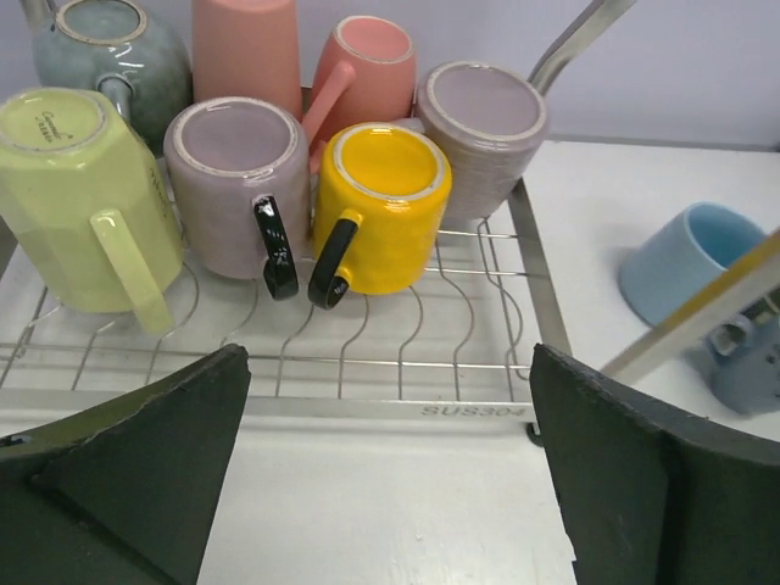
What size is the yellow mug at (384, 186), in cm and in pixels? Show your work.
True size ≈ 11.3 cm
Opposite edges: (369, 294), (393, 126)
Size in the image = √((393 − 369)² + (294 − 126)²) = 170 px
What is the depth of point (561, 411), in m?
0.123
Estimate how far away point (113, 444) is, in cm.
7.8
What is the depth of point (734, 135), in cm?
67.4
